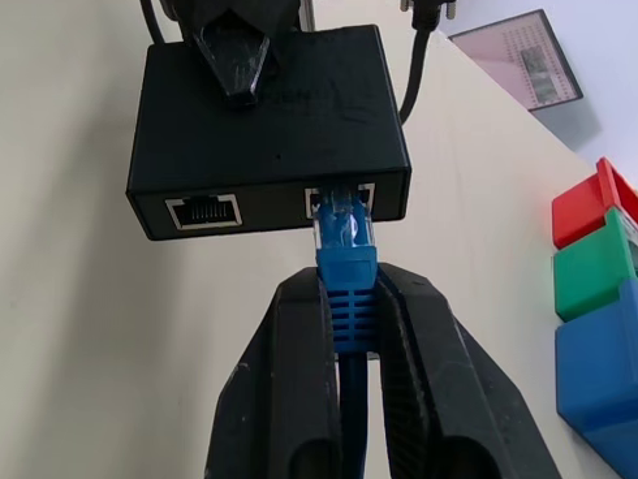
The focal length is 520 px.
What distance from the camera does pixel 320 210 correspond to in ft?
0.349

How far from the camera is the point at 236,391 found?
6.8 centimetres

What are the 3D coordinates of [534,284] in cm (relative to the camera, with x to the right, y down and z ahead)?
(19.0, 4.0, 46.2)

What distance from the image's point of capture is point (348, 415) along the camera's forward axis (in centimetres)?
8.5

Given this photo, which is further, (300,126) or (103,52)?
(103,52)

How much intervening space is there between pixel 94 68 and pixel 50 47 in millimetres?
24

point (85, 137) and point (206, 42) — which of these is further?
point (85, 137)

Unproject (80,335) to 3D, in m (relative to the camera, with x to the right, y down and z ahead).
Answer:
(-0.092, 0.037, 0.193)

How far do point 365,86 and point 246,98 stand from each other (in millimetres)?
27

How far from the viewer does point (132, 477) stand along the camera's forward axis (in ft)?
0.583

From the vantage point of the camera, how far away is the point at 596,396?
1.153 feet

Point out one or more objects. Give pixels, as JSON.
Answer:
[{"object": "blue Ethernet cable", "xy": [346, 264]}]

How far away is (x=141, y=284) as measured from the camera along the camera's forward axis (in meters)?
0.220

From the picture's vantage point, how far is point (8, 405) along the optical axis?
165mm

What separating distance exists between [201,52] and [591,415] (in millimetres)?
362

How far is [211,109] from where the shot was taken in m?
0.113

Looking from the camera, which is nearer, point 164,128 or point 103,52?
point 164,128
